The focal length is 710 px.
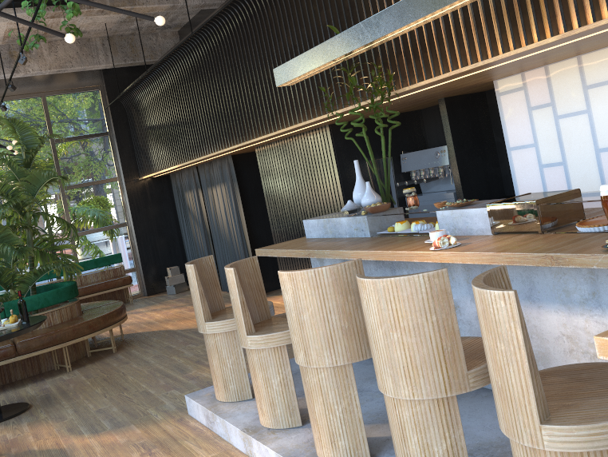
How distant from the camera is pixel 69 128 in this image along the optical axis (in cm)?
1236

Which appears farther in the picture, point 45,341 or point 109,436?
point 45,341

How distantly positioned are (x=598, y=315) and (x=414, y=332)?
3.58 ft

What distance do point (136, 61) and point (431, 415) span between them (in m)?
10.4

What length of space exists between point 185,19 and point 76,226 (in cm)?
398

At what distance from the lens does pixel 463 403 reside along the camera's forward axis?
157 inches

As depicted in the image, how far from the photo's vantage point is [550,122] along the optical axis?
17.5ft

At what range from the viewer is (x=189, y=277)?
4.97 metres

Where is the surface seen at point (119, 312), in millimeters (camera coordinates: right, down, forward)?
(-2117, 957, 8395)

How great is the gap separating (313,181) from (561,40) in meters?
4.34

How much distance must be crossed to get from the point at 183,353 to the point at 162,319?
253 cm

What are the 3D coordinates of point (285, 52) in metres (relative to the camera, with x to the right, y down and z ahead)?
(-0.19, -1.71, 6.79)

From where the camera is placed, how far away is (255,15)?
7204 millimetres

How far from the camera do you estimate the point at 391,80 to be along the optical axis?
517cm

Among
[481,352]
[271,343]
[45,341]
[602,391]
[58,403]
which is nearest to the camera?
[602,391]

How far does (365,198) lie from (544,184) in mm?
1563

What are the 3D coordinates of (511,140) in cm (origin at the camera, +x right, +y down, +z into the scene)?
(172, -73, 577)

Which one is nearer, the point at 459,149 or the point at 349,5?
the point at 349,5

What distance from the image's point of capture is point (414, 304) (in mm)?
2708

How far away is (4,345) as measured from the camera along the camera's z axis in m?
7.42

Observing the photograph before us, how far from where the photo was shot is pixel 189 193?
11844mm

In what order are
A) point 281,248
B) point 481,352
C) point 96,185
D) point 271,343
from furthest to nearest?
point 96,185 → point 281,248 → point 271,343 → point 481,352

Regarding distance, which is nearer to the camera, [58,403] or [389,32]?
[389,32]
